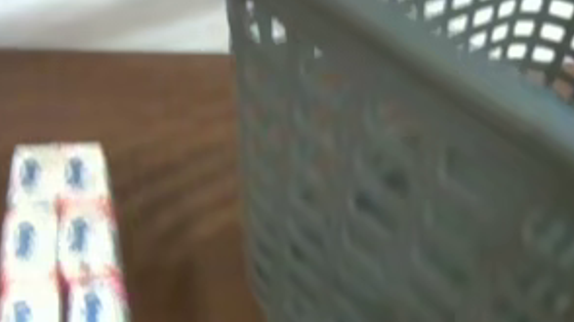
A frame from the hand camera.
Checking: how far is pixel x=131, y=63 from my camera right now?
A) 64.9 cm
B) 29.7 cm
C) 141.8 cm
A
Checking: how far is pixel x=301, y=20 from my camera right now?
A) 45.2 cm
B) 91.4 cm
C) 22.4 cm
C
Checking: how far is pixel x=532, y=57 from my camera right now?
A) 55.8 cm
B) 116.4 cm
A
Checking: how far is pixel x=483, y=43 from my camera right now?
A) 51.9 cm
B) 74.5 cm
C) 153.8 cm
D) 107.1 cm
A
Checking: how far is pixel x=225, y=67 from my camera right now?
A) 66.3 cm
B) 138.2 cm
A
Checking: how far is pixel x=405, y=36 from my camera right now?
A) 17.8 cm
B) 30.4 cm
A
